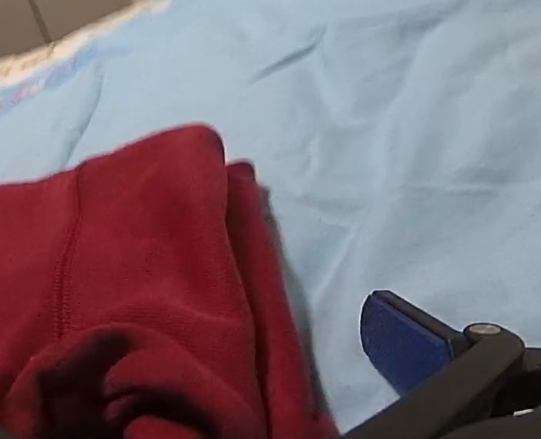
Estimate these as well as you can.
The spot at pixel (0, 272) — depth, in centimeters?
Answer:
20.3cm
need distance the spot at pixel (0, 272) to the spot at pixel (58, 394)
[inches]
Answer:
3.8in
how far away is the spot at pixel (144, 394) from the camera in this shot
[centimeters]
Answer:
12.4cm
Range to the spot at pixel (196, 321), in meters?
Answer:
0.149m
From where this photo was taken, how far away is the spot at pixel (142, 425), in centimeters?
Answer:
12.5cm
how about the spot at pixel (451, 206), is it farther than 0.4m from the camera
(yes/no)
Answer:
No
